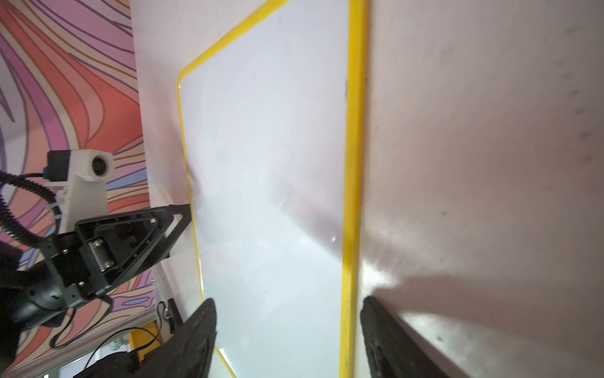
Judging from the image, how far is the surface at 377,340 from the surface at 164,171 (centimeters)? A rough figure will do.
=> 35 cm
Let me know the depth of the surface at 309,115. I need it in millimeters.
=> 103 mm
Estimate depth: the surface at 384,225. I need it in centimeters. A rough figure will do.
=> 9 cm
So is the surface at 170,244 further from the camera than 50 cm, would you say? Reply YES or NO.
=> NO
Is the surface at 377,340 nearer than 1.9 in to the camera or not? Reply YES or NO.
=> NO
